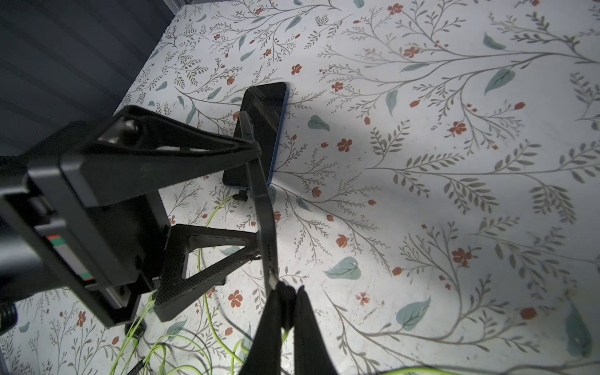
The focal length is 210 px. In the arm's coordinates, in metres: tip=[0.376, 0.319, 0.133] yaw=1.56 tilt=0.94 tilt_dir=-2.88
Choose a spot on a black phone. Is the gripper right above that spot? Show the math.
Black phone: pixel (265, 98)
Spot straight below the gripper: (291, 304)
Offset right in the picture ≈ -0.074 m
Offset up in the picture ≈ 0.229 m
Picture right, in the arm's axes = (cos(yaw), sin(yaw)) = (cos(1.56), sin(1.56)) = (0.011, 1.000)
Picture up, in the arm's axes = (-sin(yaw), cos(yaw)) = (-1.000, 0.011)
Move = offset right · picture right + offset up · picture up = -0.074 · (0.011, 1.000) + 0.229 · (-1.000, 0.011) = (-0.230, -0.071) m
Target = tip + move = (0.376, 0.319) + (-0.230, -0.071) = (0.146, 0.248) m
Distance to move = √((-0.230)² + (-0.071)²) = 0.241 m
Lined up (within 0.02 m)? 0.241 ≥ 0.02, so no
